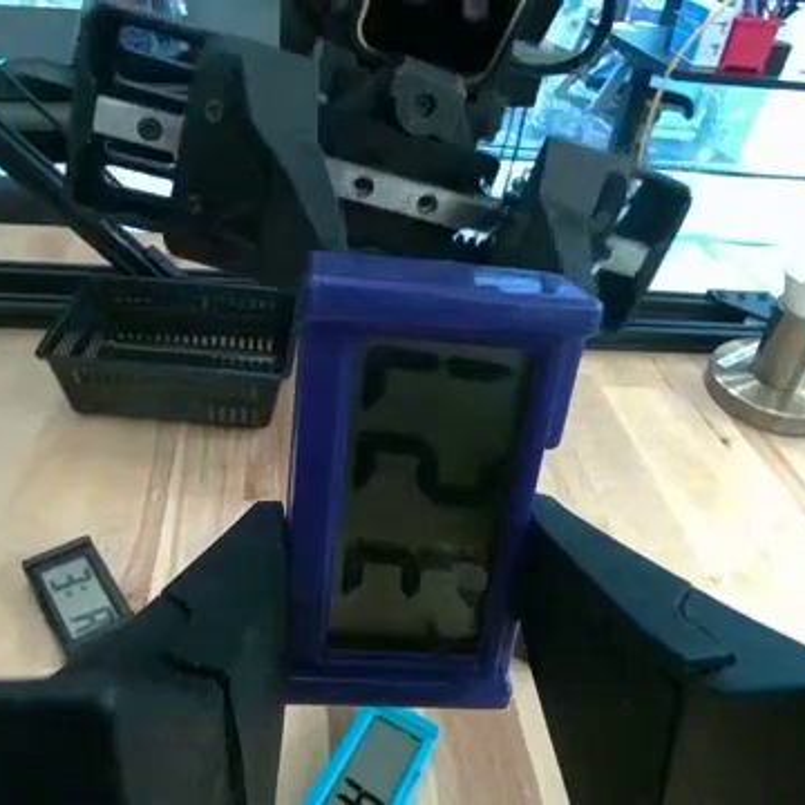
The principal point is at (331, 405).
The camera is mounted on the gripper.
Determine the 3D coordinates of the dark display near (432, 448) in the camera frame, defined as x right, y down, z forward, and express them in cm.
(1.0, 0.6, 8.5)
